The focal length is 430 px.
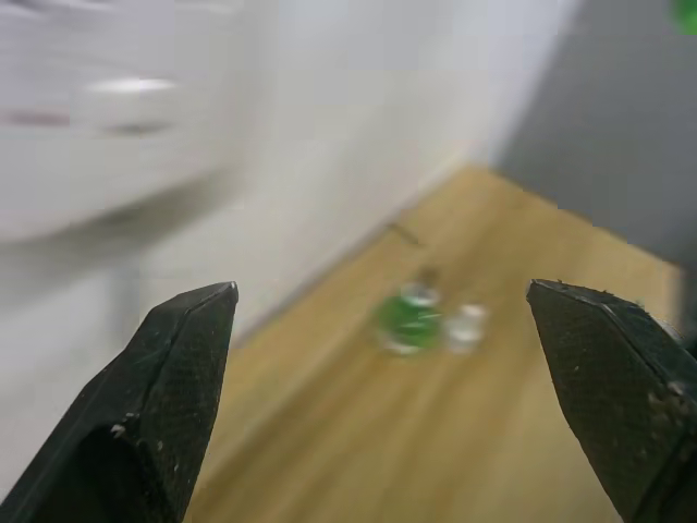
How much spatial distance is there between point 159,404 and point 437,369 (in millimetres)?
298

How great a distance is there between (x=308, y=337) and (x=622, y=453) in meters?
0.28

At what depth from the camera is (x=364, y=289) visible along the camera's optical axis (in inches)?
15.41

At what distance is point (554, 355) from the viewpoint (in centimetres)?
9.3

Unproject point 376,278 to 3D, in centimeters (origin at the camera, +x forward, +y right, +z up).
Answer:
(40.4, 2.3, -1.8)

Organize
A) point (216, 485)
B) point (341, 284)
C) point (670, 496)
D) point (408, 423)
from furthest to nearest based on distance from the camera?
point (341, 284), point (408, 423), point (216, 485), point (670, 496)

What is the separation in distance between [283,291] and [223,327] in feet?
0.85

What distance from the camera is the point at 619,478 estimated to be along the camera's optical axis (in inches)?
2.76

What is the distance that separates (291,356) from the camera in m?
0.33

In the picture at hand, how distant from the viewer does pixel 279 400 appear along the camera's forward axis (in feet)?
0.98

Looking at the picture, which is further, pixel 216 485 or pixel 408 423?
pixel 408 423

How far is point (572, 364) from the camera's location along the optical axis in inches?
3.37

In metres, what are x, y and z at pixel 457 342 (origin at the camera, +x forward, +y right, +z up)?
(0.346, 0.085, -0.067)

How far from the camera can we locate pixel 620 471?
0.229 feet

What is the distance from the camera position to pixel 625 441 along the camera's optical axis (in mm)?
69

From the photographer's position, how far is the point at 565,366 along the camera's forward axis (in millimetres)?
88

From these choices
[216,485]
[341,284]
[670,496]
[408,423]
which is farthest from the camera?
[341,284]

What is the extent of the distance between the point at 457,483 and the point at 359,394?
0.09 m

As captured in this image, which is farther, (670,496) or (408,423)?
(408,423)

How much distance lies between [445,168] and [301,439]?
0.38m

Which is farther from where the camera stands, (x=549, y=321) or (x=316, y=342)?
(x=316, y=342)

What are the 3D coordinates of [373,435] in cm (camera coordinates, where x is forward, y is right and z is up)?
(29.1, 1.5, -11.9)

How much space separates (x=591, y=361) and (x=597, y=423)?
0.01 meters
